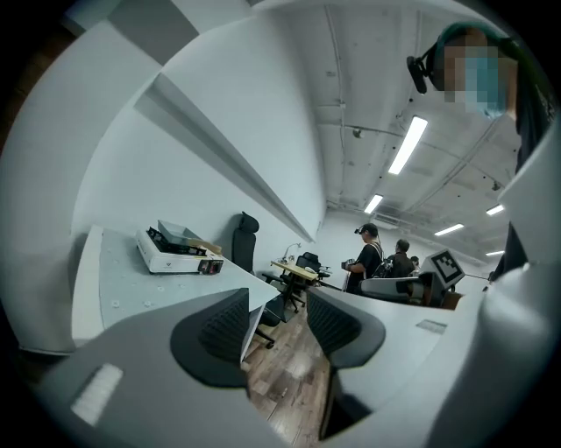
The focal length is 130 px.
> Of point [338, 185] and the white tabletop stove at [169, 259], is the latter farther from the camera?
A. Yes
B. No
B.
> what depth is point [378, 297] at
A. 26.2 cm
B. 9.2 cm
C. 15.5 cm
C.
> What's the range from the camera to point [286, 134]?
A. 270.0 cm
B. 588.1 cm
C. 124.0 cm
C.
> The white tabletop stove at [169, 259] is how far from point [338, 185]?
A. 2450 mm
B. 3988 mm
B.
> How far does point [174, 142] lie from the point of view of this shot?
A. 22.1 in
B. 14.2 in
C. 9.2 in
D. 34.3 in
A.
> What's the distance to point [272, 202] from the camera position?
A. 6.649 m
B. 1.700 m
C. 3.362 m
B.
